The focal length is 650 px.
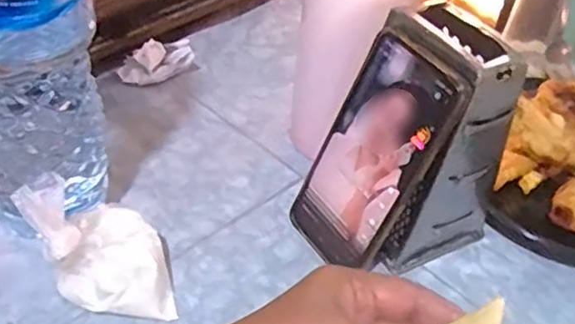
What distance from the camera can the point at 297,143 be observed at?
0.563m

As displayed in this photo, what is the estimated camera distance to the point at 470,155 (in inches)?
16.84

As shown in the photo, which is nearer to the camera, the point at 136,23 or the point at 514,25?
the point at 136,23

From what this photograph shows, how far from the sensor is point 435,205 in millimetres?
448

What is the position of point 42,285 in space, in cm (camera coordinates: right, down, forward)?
(-16.7, 8.4, 43.4)

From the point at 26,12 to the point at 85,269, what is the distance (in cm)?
16.9

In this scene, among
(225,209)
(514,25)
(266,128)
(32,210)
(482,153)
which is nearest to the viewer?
(32,210)

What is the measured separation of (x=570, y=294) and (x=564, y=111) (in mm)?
177

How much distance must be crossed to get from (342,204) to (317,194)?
0.029 metres

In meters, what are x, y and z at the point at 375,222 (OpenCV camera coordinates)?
(0.059, 0.041, 0.438)

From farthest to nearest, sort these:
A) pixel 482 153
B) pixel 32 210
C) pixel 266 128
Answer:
pixel 266 128 > pixel 482 153 > pixel 32 210

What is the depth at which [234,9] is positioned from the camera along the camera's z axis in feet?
2.284

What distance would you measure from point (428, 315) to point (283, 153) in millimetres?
256

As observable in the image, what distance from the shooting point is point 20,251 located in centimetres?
45.6

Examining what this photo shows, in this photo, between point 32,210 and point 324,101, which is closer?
point 32,210

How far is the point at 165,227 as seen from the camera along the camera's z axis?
485mm

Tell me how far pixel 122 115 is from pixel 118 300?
21.9cm

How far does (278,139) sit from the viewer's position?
0.569 m

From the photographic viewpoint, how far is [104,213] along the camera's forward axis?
0.441m

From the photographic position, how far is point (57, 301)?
0.426 meters

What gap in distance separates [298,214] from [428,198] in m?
0.101

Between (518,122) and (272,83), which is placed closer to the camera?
(518,122)

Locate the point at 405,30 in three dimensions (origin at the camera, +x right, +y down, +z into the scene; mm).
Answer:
(75, -84, 418)
